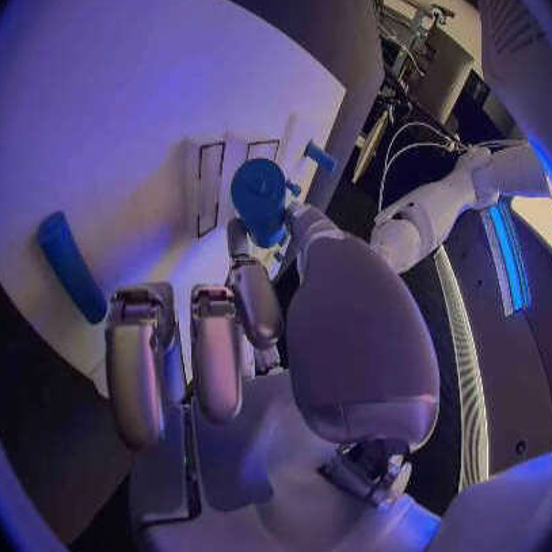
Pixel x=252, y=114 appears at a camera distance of 116 millimetres.
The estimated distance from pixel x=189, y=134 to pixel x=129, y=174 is 38 millimetres.
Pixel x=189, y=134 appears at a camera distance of 85 millimetres.
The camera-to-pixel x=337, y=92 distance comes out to 206 millimetres.
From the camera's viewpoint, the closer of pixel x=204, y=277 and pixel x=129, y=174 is pixel x=129, y=174.
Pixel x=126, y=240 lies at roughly 84 millimetres from the camera.
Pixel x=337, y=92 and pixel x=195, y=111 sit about 233 millimetres from each other.
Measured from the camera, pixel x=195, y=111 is 80 millimetres away.
